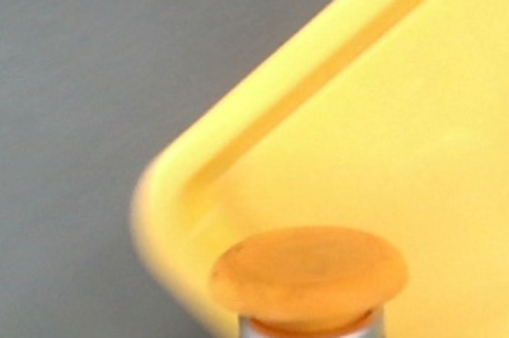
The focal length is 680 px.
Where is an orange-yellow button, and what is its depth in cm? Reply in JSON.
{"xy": [305, 281], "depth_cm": 12.7}
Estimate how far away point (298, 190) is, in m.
0.289
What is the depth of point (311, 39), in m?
0.244
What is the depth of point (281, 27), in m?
0.271
